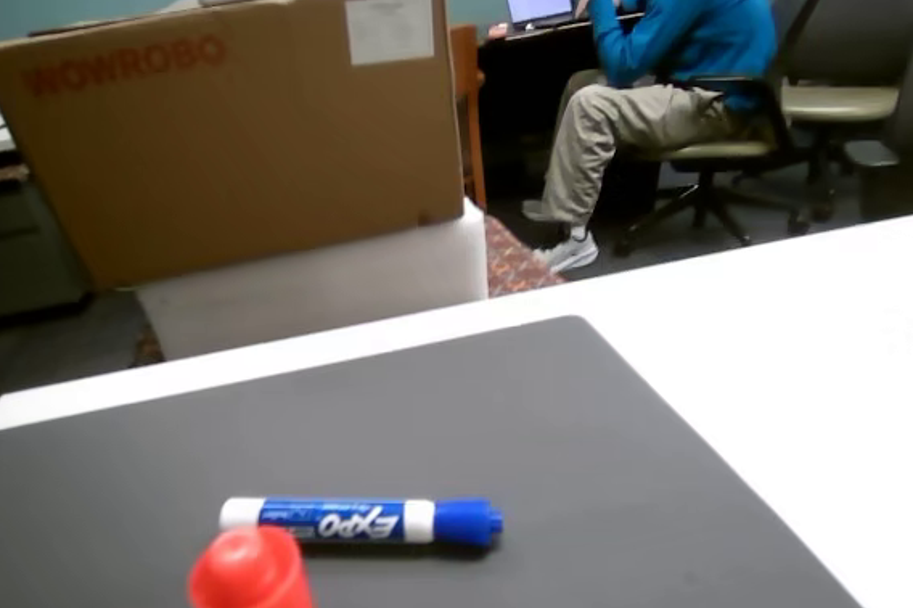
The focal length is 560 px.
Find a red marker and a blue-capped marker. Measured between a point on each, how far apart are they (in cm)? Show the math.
Red marker: at (248, 583), depth ≈ 9.0 cm
Blue-capped marker: at (415, 521), depth ≈ 21.7 cm
Gap in the image plane ≈ 3.4 cm
Depth gap = 21.7 - 9.0 = 12.7 cm
Total distance = √(gap in the image plane² + depth gap²) = √(3.4² + 12.7²) = 13.1 cm
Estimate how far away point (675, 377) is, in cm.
28.2
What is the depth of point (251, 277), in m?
0.522
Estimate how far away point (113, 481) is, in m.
0.284
